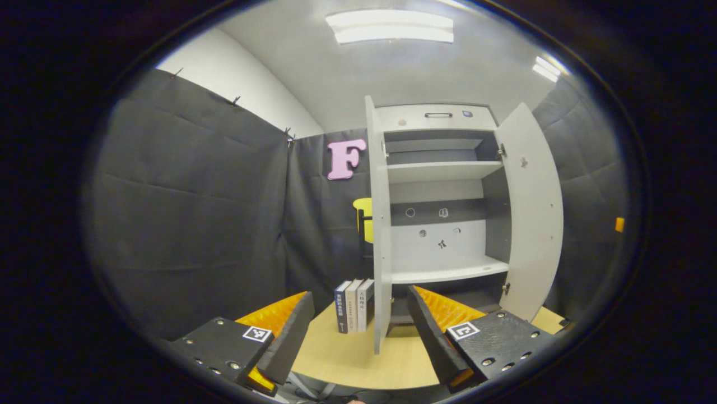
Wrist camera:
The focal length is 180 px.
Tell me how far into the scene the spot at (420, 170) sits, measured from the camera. 364 millimeters.
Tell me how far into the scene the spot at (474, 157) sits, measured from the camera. 426 millimeters.
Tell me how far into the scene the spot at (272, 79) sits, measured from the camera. 843 millimeters.
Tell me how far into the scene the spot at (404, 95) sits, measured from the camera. 1168 millimeters.
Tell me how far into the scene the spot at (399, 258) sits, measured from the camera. 438 millimeters.
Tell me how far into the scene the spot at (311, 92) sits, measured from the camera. 1137 millimeters.
